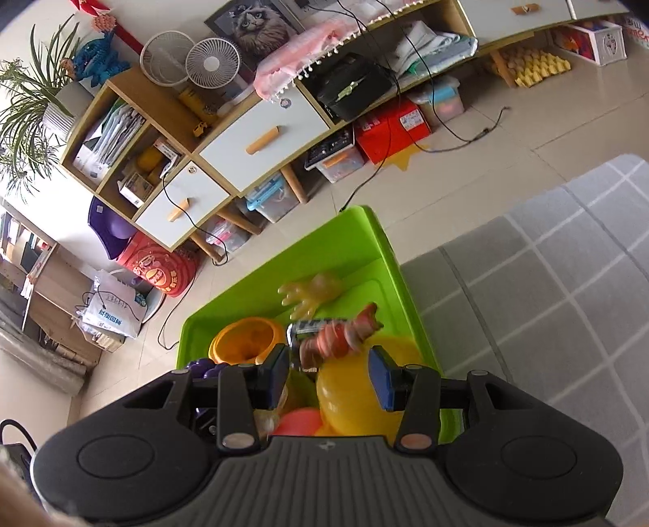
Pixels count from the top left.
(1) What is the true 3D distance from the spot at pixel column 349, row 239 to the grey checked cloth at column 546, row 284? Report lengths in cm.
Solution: 17.5 centimeters
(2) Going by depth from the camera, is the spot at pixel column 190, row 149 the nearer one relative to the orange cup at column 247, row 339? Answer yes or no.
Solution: no
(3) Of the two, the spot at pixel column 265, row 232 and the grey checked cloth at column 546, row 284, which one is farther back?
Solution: the spot at pixel column 265, row 232
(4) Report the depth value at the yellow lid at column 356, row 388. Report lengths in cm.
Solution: 16.3 centimeters
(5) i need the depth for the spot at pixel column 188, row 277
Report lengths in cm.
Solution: 128.9 centimeters
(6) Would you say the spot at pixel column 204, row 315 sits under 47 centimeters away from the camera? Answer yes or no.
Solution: yes
